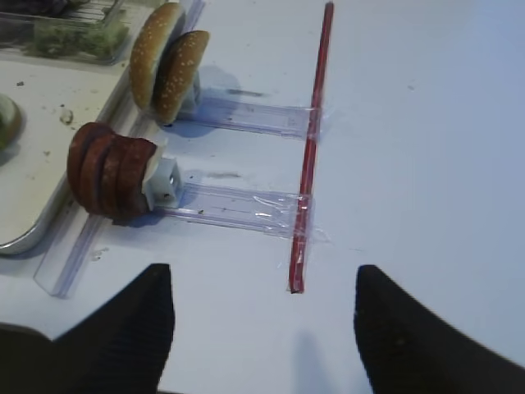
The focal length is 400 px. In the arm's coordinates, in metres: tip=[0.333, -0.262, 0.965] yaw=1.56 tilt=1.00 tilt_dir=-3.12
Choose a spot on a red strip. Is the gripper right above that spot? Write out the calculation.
Red strip: at (296, 279)
Spot straight below the gripper: (275, 392)
Gap right in the picture ≈ 0.017 m
Gap up in the picture ≈ 0.075 m
Picture right, in the arm's axes = (cos(yaw), sin(yaw)) = (cos(1.56), sin(1.56)) = (0.011, 1.000)
Picture up, in the arm's axes = (-sin(yaw), cos(yaw)) = (-1.000, 0.011)
Move = gap right · picture right + gap up · picture up = 0.017 · (0.011, 1.000) + 0.075 · (-1.000, 0.011) = (-0.075, 0.018) m
Goal = tip + move = (0.333, -0.262) + (-0.075, 0.018) = (0.258, -0.244) m
Length of the move = √((-0.075)² + 0.018²) = 0.077 m
Lined up (within 0.02 m)? 0.077 ≥ 0.02, so no
